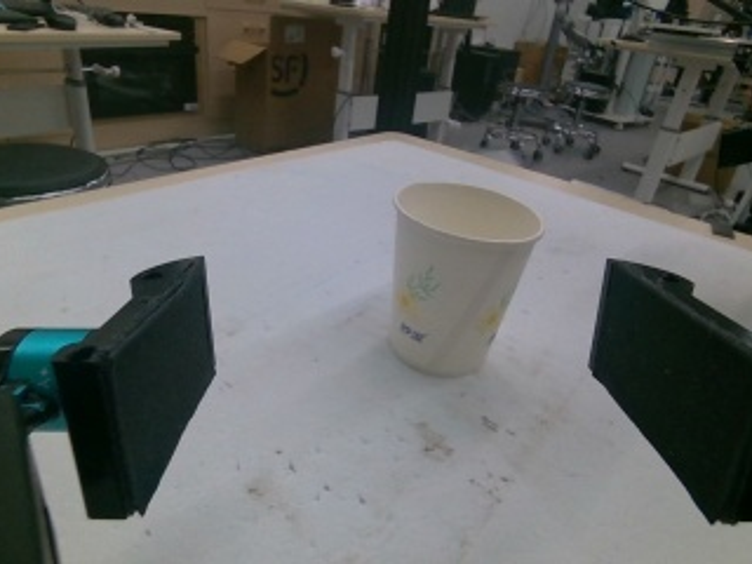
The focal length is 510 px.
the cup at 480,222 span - 98 millimetres
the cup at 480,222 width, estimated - 56 millimetres
